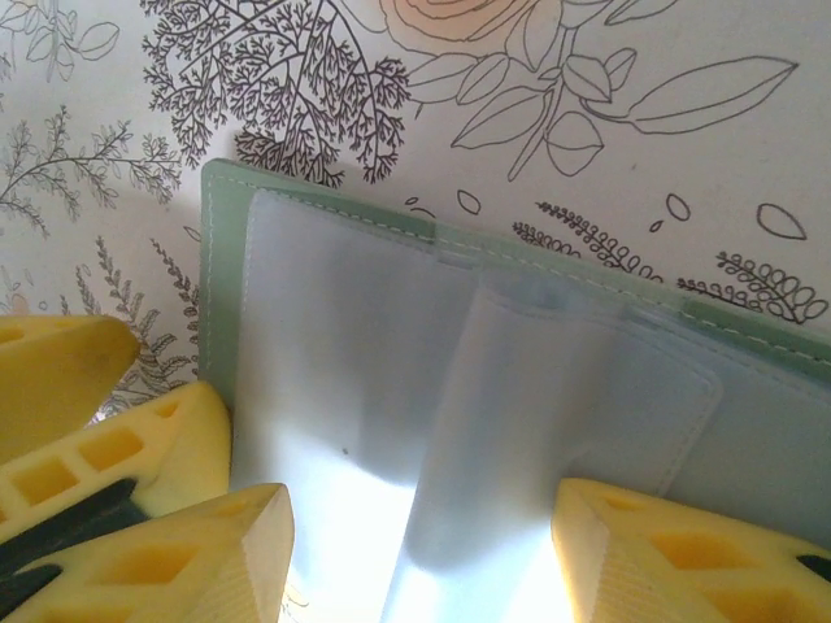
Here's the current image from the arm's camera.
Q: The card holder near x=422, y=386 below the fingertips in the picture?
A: No.
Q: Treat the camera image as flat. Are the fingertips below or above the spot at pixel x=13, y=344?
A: In the camera image, the fingertips are below the spot at pixel x=13, y=344.
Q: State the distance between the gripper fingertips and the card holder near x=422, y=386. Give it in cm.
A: About 2.2 centimeters from the card holder near x=422, y=386.
